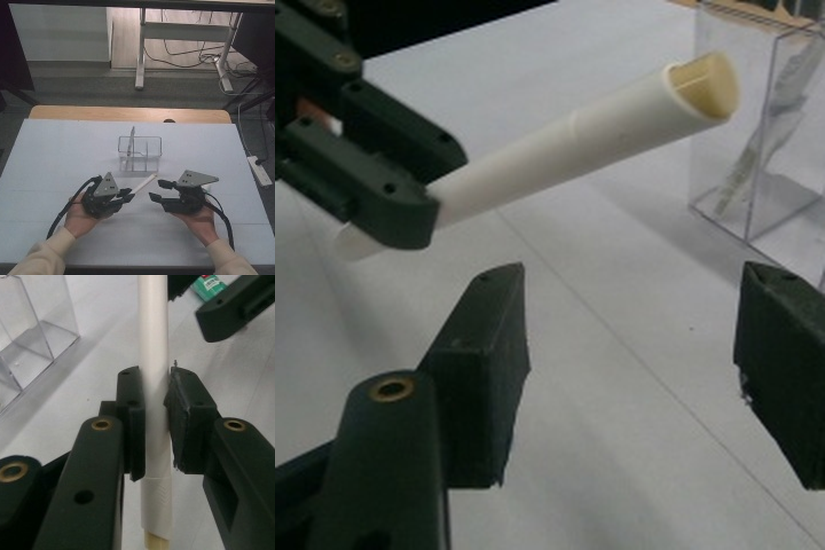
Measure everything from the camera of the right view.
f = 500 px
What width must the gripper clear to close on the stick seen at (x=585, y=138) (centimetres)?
1.2
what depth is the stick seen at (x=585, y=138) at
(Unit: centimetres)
10.4
